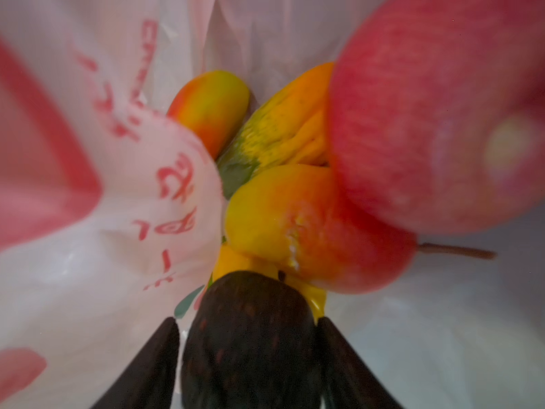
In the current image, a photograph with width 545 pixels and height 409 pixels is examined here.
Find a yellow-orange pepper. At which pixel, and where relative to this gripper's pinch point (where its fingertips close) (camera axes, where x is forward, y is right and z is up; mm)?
[295, 120], offset (11, 21, 84)

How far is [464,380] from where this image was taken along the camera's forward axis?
4.77 inches

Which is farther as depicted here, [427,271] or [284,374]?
[427,271]

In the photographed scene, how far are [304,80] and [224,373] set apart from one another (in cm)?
10.7

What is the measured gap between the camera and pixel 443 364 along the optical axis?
0.415 ft

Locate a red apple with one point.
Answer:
[444, 113]

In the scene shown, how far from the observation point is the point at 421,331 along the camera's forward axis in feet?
0.428

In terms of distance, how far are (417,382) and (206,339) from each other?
0.132 metres

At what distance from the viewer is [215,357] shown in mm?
69

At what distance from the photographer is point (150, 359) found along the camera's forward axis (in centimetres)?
6.7

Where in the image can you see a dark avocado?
[249,339]

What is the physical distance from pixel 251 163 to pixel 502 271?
0.377ft

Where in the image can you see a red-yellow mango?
(285, 219)

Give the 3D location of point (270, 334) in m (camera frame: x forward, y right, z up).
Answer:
(0.074, -0.001, -0.038)

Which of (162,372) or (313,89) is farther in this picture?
(313,89)

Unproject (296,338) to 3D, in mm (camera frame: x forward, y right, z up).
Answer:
(77, 7, -41)

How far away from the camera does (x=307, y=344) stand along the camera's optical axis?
0.262 feet

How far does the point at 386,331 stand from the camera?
0.476ft

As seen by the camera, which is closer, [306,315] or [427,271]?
[306,315]

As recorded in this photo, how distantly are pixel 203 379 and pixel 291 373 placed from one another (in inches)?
1.03

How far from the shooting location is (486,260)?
0.104m
